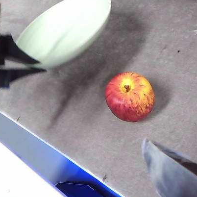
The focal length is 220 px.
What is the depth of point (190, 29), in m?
0.390
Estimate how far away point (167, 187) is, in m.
0.107
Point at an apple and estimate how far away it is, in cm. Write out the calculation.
Pixel: (130, 96)
Edges: (105, 97), (154, 97)
Size in the image = 154 - 105 = 49 px
Actual size ≈ 6.9 cm
Depth = focal length · actual size / size in the image = 220 · 6.9 / 49 = 31.0 cm
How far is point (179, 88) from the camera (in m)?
0.352
